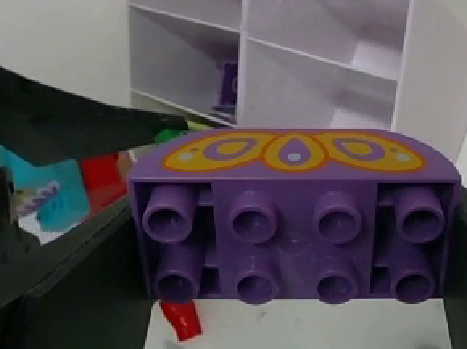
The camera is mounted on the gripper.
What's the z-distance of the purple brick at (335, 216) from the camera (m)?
0.120
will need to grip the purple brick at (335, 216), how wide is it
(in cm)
3.5
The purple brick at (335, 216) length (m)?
0.058
